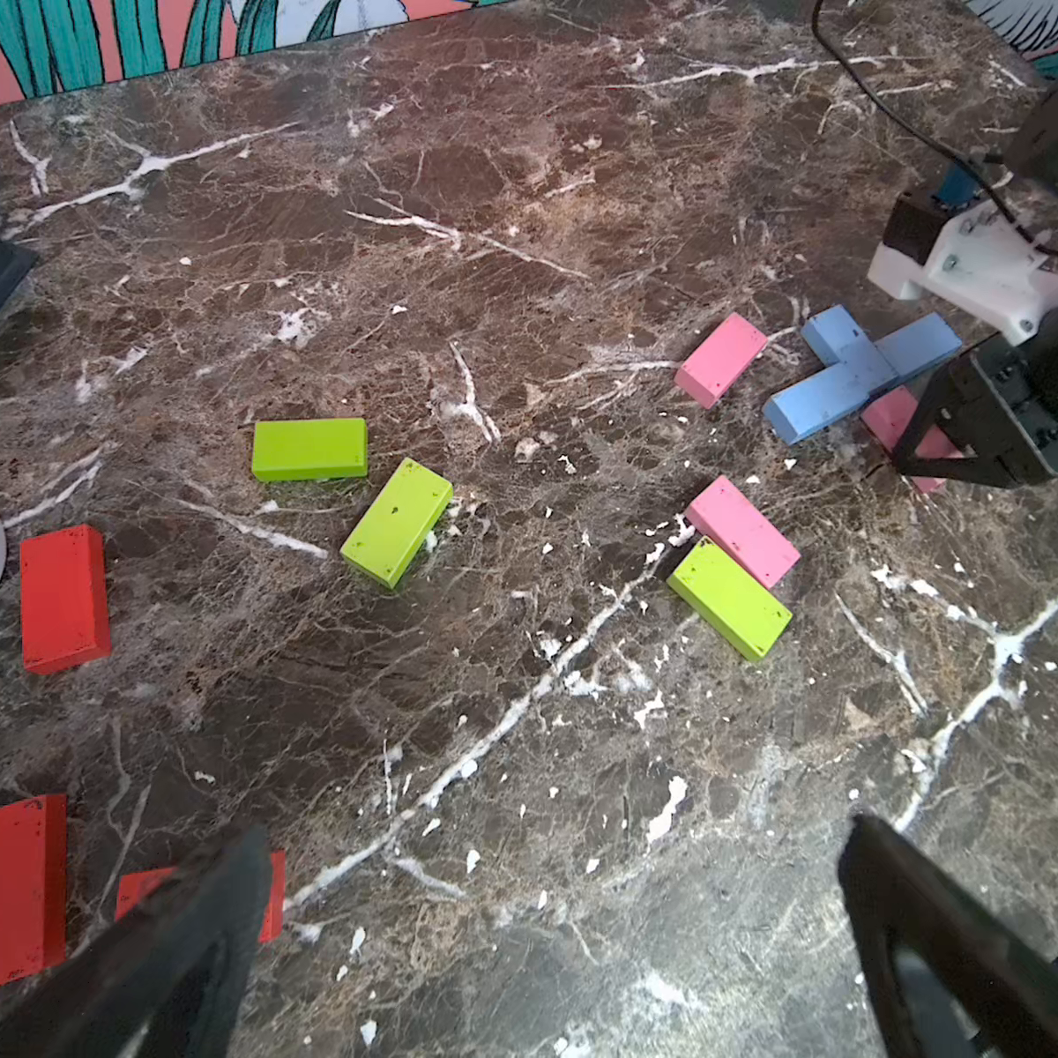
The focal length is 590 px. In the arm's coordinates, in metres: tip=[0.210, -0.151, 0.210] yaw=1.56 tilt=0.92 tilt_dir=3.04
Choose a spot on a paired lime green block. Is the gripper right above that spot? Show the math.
Paired lime green block: pixel (311, 450)
Where the gripper would land: (499, 825)
Error right in the picture ≈ -0.109 m
Error up in the picture ≈ 0.172 m
Picture right, in the arm's axes = (cos(yaw), sin(yaw)) = (cos(1.56), sin(1.56)) = (0.011, 1.000)
Picture up, in the arm's axes = (-sin(yaw), cos(yaw)) = (-1.000, 0.011)
Move = error right × picture right + error up × picture up = -0.109 × (0.011, 1.000) + 0.172 × (-1.000, 0.011) = (-0.173, -0.107) m
Target = tip + move = (0.210, -0.151) + (-0.173, -0.107) = (0.037, -0.258) m
Distance to move = √((-0.173)² + (-0.107)²) = 0.203 m
Lined up (within 0.02 m)? 0.203 ≥ 0.02, so no
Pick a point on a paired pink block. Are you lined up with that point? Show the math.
Paired pink block: pixel (704, 376)
Where the gripper would land: (499, 825)
Error right in the picture ≈ 0.117 m
Error up in the picture ≈ 0.233 m
Picture right, in the arm's axes = (cos(yaw), sin(yaw)) = (cos(1.56), sin(1.56)) = (0.011, 1.000)
Picture up, in the arm's axes = (-sin(yaw), cos(yaw)) = (-1.000, 0.011)
Move = error right × picture right + error up × picture up = 0.117 × (0.011, 1.000) + 0.233 × (-1.000, 0.011) = (-0.232, 0.120) m
Target = tip + move = (0.210, -0.151) + (-0.232, 0.120) = (-0.022, -0.031) m
Distance to move = √((-0.232)² + 0.120²) = 0.261 m
Lined up (within 0.02 m)? 0.261 ≥ 0.02, so no
